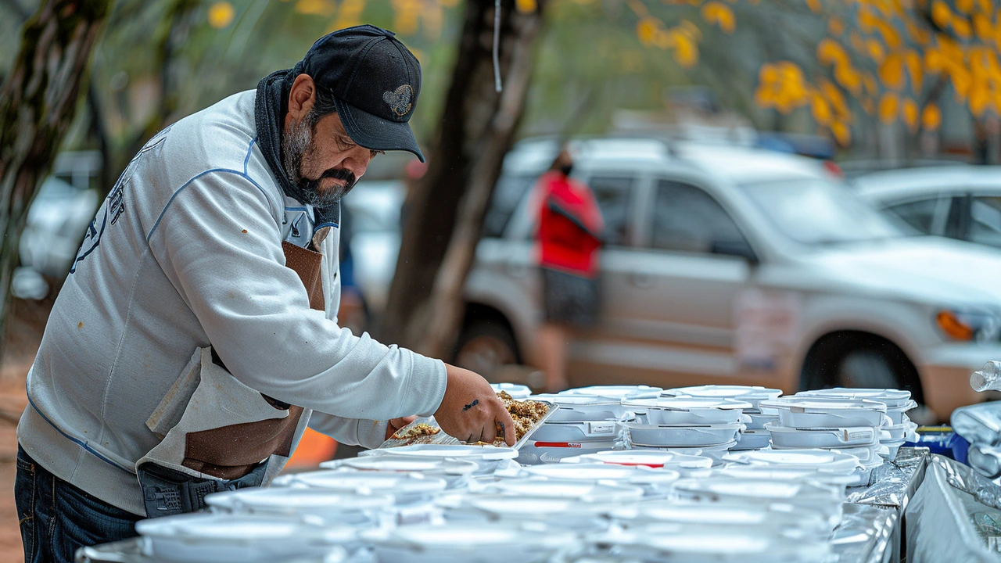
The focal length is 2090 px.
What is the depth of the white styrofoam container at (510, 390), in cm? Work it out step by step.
Endpoints: (490, 386), (531, 392)
Real size ≈ 11.6 cm
Apparent size = sqrt((531 - 490)^2 + (392 - 386)^2) = 41 px
Distance = focal length * real size / apparent size = 2090 * 11.6 / 41 = 591.3 cm
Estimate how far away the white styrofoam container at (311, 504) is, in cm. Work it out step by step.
Endpoints: (208, 495), (384, 513)
Real size ≈ 29.1 cm
Apparent size = sqrt((384 - 208)^2 + (513 - 495)^2) = 177 px
Distance = focal length * real size / apparent size = 2090 * 29.1 / 177 = 343.6 cm
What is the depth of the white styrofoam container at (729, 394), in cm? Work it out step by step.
Endpoints: (661, 393), (776, 397)
Real size ≈ 32.3 cm
Apparent size = sqrt((776 - 661)^2 + (397 - 393)^2) = 115 px
Distance = focal length * real size / apparent size = 2090 * 32.3 / 115 = 587.0 cm
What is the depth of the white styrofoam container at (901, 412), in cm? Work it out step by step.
Endpoints: (886, 416), (918, 405)
Real size ≈ 8.8 cm
Apparent size = sqrt((918 - 886)^2 + (416 - 405)^2) = 34 px
Distance = focal length * real size / apparent size = 2090 * 8.8 / 34 = 540.9 cm
